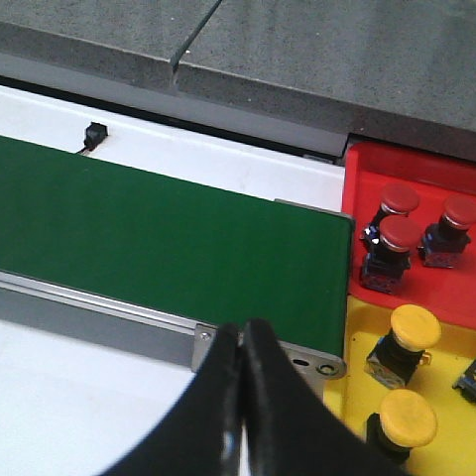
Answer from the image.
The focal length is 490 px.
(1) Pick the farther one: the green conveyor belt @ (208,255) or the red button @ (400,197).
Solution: red button
